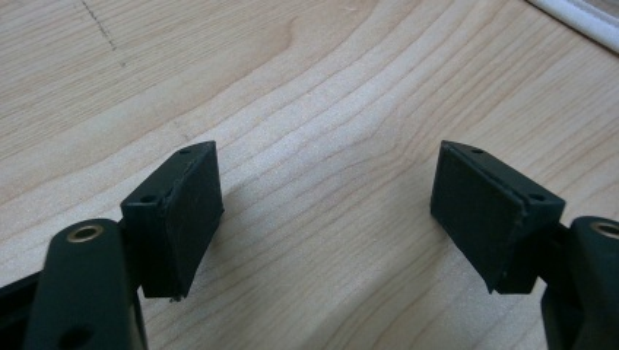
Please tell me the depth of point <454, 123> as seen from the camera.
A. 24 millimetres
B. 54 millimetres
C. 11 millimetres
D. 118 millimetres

D. 118 millimetres

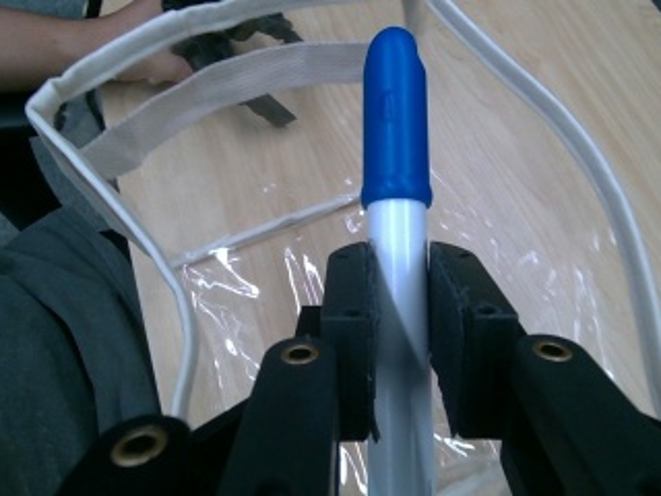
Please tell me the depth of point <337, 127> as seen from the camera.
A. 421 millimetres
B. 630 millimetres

A. 421 millimetres

